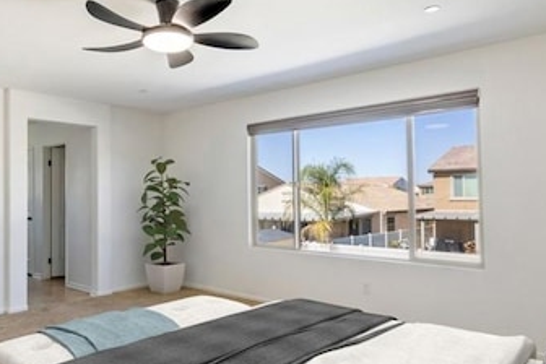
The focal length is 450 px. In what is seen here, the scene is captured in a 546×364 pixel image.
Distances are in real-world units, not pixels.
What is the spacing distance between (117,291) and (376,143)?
368cm

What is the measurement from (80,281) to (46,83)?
280 centimetres

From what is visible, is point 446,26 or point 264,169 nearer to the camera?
point 446,26

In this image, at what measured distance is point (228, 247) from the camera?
568cm

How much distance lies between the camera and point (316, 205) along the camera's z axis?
519cm

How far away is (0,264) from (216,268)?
2.57 metres

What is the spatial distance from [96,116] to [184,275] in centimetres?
243

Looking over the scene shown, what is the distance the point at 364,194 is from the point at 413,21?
2.00 metres

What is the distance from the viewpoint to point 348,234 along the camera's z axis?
5.02 metres

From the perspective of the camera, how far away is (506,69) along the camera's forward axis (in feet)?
12.9

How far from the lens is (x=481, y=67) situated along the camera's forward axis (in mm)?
4039

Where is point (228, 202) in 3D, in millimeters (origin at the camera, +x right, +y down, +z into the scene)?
(-601, 261, 5701)

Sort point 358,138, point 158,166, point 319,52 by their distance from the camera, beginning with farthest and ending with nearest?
1. point 158,166
2. point 358,138
3. point 319,52

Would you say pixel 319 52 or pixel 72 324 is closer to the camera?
pixel 72 324

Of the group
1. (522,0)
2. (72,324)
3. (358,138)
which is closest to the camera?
(72,324)

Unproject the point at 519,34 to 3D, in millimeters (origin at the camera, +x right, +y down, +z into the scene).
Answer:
(1820, -1112, 3777)

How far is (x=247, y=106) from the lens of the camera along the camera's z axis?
5523 millimetres

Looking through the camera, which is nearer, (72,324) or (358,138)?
(72,324)

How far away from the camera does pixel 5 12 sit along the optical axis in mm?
2676

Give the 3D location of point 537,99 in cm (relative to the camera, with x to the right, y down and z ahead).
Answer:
(197, -62, 382)

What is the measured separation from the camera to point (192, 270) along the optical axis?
6.04 meters

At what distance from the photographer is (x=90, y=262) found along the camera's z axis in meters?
5.66

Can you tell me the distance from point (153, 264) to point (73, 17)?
144 inches
